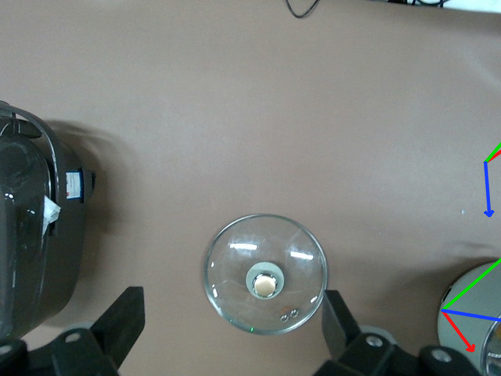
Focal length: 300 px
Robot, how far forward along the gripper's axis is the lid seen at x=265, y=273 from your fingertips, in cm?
37.0 cm
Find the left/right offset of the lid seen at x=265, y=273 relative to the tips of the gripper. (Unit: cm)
right by 3.1 cm
